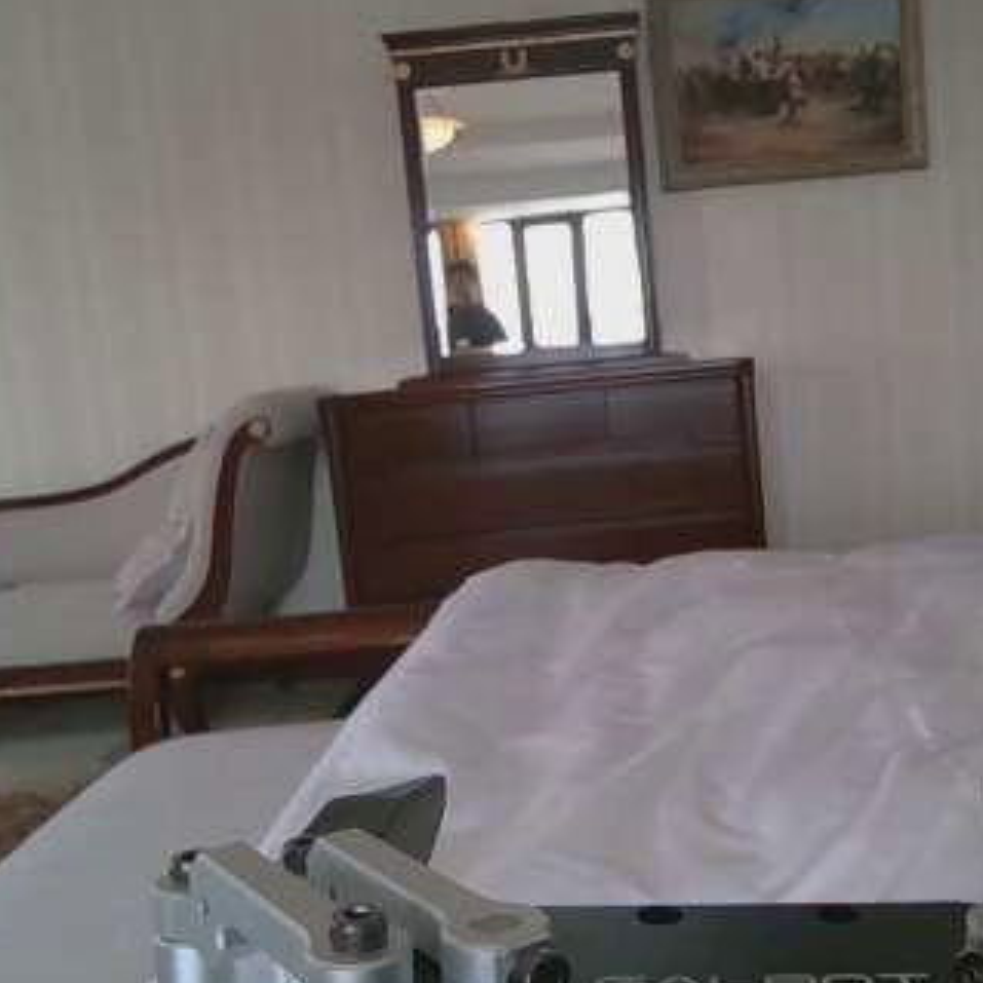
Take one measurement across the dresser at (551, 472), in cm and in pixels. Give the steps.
Real span ≈ 112.9 cm
Edges: (336, 499), (752, 447)
Apparent span = √((752 - 336)² + (499 - 447)²) = 419 px
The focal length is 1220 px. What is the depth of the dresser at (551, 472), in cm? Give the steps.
Distance = focal length · real span / apparent span = 1220 · 112.9 / 419 = 328.7 cm
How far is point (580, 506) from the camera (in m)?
3.283
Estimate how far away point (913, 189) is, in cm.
366.4
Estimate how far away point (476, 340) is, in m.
3.654
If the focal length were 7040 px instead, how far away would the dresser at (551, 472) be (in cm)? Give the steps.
Distance = focal length · real span / apparent span = 7040 · 112.9 / 419 = 1896.9 cm
